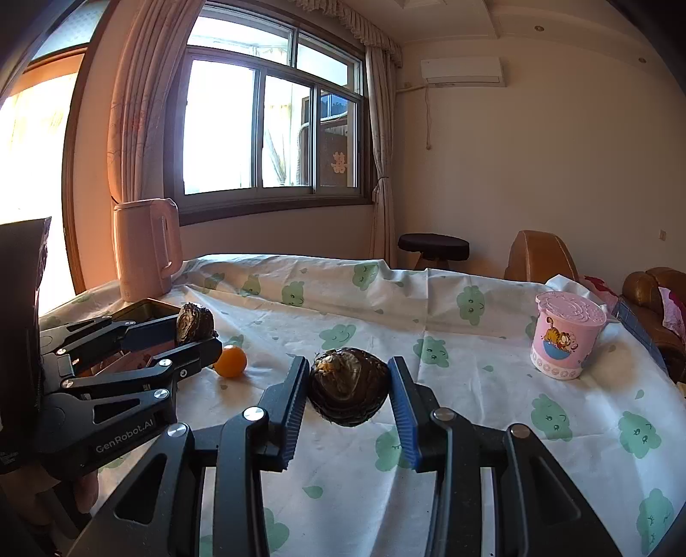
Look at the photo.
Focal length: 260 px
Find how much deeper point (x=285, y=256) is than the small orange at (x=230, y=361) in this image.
About 24.9 cm
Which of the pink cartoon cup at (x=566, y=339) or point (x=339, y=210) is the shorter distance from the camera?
The pink cartoon cup at (x=566, y=339)
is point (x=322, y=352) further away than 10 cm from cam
Yes
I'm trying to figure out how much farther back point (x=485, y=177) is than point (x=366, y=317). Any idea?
About 154.8 cm
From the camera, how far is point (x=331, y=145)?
About 195.2 cm
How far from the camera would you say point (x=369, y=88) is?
About 182.2 cm
